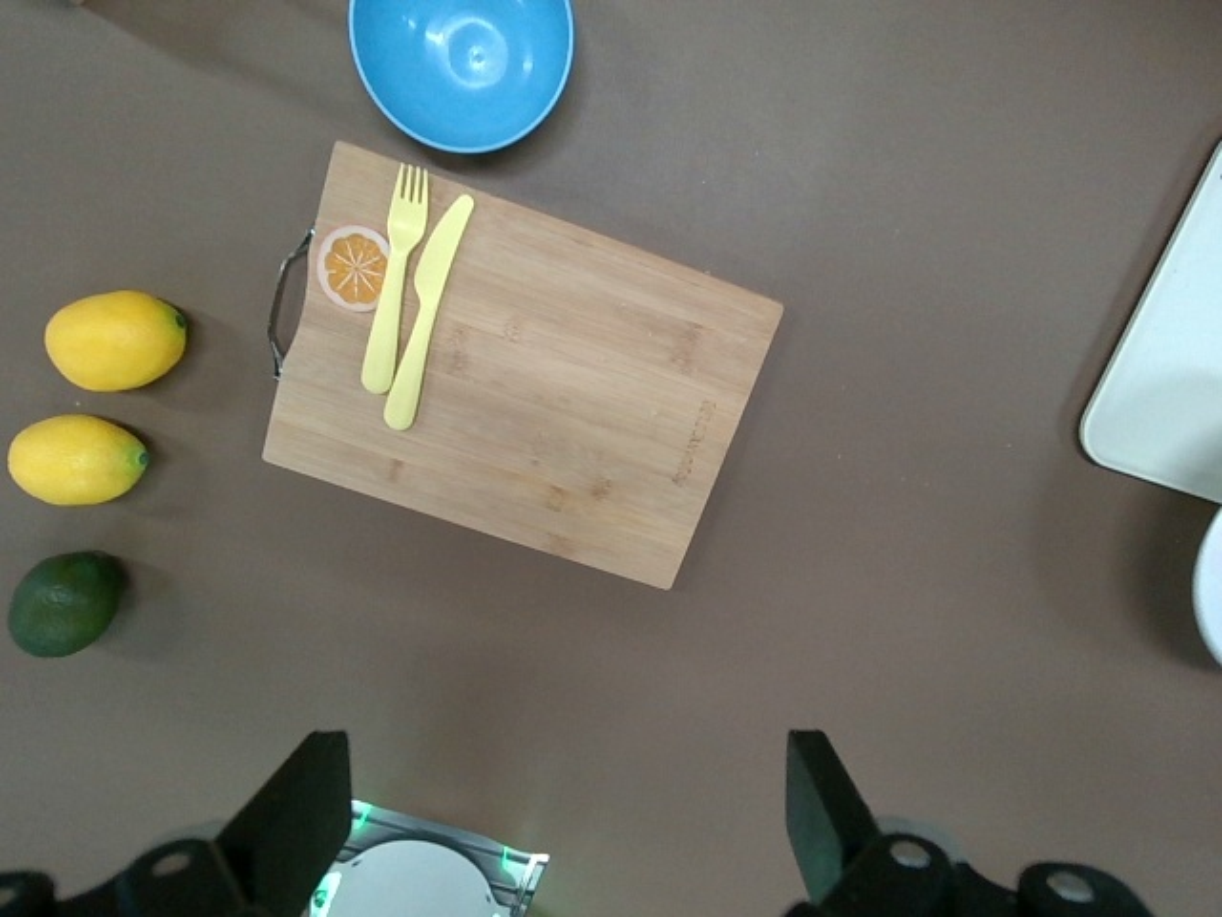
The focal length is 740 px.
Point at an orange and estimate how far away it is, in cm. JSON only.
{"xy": [354, 253], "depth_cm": 50.8}
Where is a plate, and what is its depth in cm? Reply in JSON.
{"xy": [468, 75], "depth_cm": 48.4}
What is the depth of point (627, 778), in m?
0.648
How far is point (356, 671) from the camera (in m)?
0.612
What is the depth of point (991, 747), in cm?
64.9
